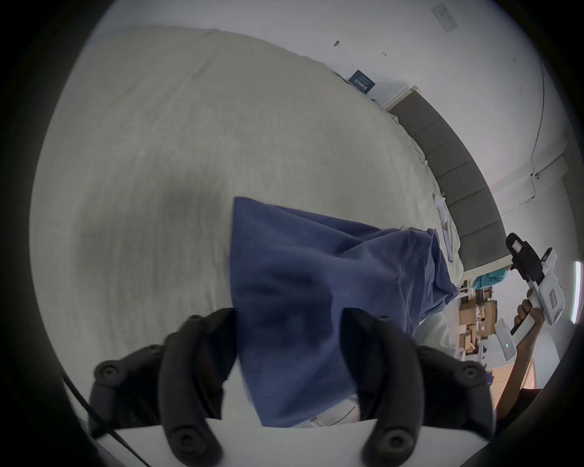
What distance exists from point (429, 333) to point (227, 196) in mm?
553

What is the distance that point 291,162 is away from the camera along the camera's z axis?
0.18 meters

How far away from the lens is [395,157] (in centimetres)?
43.2

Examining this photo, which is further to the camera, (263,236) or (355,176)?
(355,176)

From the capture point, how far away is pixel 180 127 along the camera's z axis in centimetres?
12.3

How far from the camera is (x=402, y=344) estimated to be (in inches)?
2.20

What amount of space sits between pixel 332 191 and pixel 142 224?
197mm

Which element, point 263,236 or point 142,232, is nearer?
point 142,232

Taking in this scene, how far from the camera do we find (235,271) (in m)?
0.12

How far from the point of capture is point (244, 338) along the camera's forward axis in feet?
0.36

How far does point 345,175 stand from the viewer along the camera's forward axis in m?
0.23

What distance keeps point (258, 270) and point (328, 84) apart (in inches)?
23.69

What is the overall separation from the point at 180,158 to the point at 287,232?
0.12 m

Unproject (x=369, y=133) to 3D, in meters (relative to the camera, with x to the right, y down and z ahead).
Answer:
(0.203, -0.264, 0.377)

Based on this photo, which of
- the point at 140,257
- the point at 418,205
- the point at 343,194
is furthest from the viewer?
the point at 418,205

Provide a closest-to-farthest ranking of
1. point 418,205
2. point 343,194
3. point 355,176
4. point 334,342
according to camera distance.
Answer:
1. point 334,342
2. point 343,194
3. point 355,176
4. point 418,205

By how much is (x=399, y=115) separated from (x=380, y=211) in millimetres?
1074

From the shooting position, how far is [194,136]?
5.07 inches

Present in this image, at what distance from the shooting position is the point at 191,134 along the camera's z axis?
128 millimetres

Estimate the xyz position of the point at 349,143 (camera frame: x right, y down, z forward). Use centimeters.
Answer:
(10.5, -16.8, 28.2)

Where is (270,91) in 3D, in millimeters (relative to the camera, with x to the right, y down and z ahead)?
(-36, -232, 216)

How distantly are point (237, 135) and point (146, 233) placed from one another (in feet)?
0.42

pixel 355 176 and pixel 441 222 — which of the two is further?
pixel 441 222
